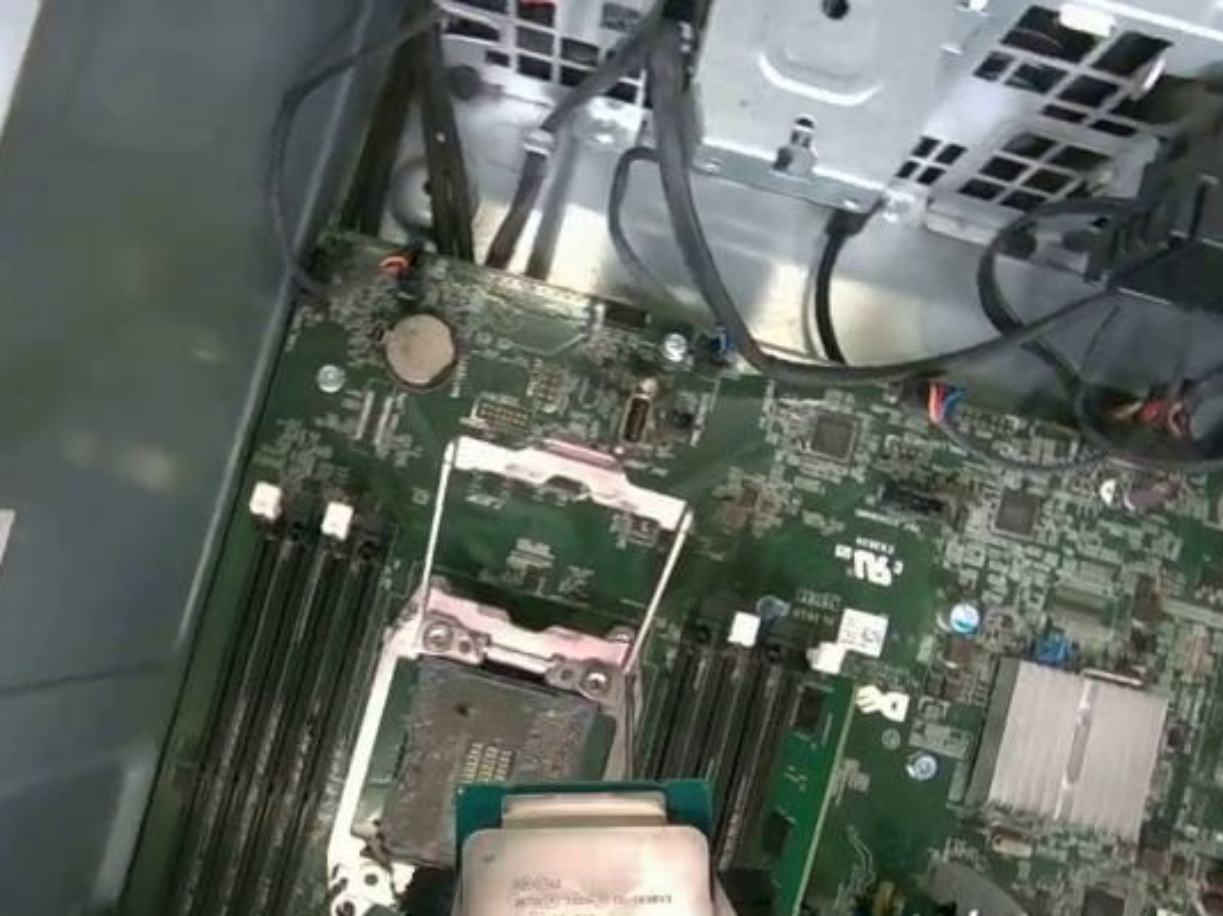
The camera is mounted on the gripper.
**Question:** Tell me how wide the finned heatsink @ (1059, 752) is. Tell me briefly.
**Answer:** 4.7 cm

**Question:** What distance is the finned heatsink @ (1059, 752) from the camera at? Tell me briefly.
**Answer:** Maybe 24.9 cm.

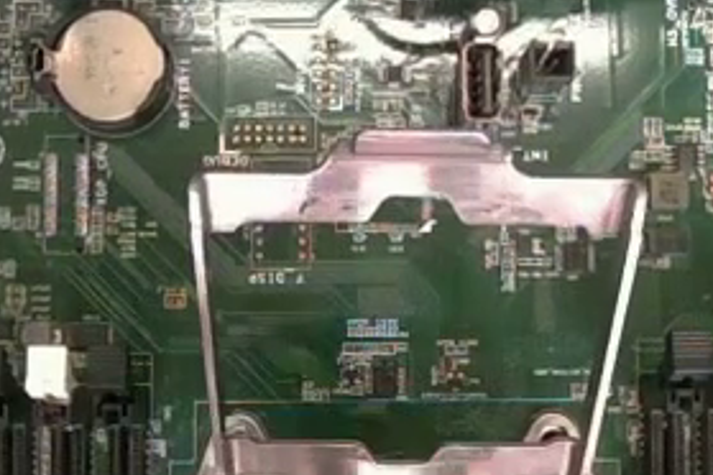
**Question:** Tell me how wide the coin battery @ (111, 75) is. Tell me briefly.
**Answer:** 2.4 cm

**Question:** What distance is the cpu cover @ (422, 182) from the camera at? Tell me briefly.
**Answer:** Maybe 13.4 cm.

